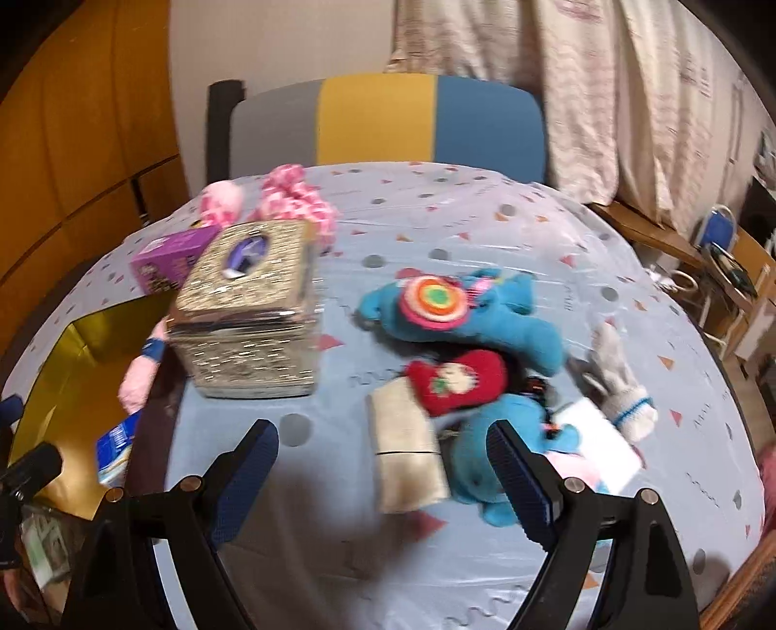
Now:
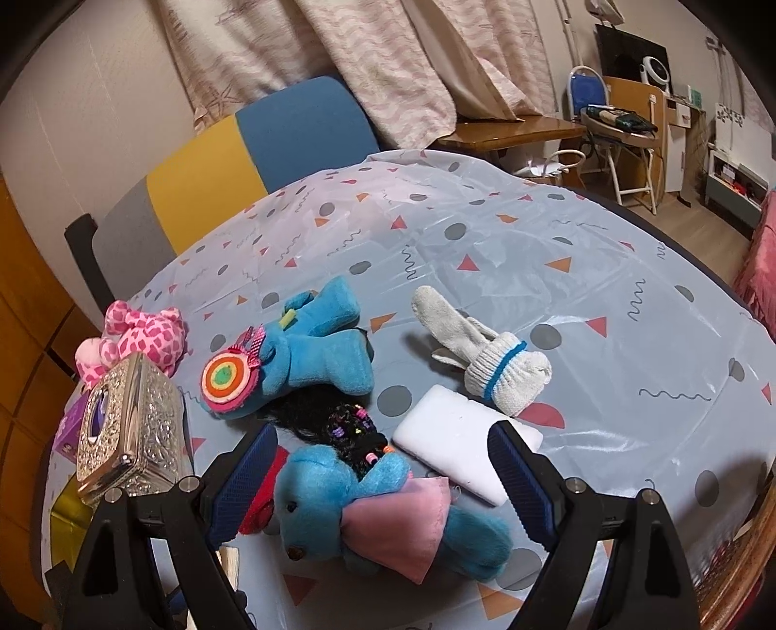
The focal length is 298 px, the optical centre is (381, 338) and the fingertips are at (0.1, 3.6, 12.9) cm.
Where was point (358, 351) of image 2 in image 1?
[561, 343]
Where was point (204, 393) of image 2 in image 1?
[407, 300]
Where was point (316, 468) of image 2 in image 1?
[533, 415]
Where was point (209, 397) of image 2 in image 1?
[413, 307]
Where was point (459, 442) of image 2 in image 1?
[599, 443]
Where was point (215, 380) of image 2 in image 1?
[428, 296]
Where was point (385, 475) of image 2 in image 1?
[564, 441]
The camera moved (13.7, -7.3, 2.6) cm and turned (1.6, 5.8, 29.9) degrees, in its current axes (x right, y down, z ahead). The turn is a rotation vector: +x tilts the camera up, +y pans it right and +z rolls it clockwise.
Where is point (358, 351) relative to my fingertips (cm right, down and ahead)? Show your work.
Match in image 1: (561, 343)
Lens distortion: too large to triangulate
Depth ≈ 22.0 cm
Right of the camera = (x − centre x) × depth / focal length = (358 − 381) × 22.0 / 298 = -1.7 cm
Down from the camera = (y − centre y) × depth / focal length = (351 − 338) × 22.0 / 298 = 1.0 cm
Offset = (right, down, depth) − fingertips = (-1.7, 1.0, 22.0) − (0.1, 3.6, 12.9) = (-1.8, -2.6, 9.1) cm
Would the fingertips close on that exact spot? no
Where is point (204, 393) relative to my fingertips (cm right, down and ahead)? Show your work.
Match in image 1: (407, 300)
Lens distortion: too large to triangulate
Depth ≈ 22.6 cm
Right of the camera ≈ -15.6 cm
Down from the camera ≈ 4.8 cm
Offset = (right, down, depth) − fingertips = (-15.6, 4.8, 22.6) − (0.1, 3.6, 12.9) = (-15.7, 1.2, 9.7) cm
Would the fingertips close on that exact spot? no
